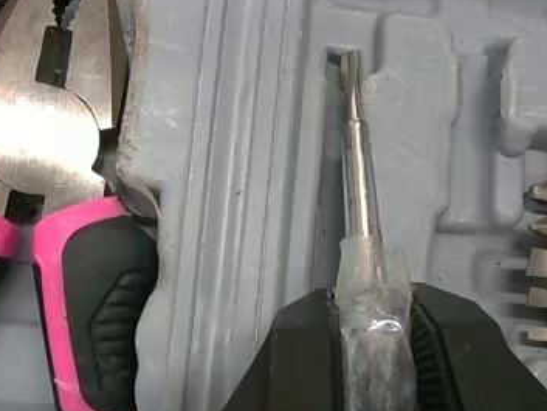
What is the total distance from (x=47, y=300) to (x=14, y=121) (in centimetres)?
3.5

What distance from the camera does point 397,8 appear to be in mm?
141

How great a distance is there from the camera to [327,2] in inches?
5.46

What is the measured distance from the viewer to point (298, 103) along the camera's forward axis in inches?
4.90

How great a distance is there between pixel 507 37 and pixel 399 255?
66 millimetres

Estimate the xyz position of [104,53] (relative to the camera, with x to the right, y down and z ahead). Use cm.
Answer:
(-3.3, -3.0, 12.6)

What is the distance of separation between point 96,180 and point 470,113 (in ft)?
0.255

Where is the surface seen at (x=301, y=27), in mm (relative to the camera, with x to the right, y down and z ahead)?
(6, -36, 128)

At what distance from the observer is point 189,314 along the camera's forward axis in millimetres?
112

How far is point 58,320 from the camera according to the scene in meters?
0.110

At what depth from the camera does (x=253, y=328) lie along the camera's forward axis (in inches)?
4.50

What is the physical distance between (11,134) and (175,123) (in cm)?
3.0

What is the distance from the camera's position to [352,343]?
8.8cm

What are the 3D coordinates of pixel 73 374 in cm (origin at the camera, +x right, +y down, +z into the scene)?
(-3.5, 3.0, 10.8)

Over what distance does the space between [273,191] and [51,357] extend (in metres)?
0.050

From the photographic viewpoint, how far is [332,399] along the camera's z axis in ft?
0.222

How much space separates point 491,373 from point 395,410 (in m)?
0.019

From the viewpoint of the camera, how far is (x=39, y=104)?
12.2 centimetres
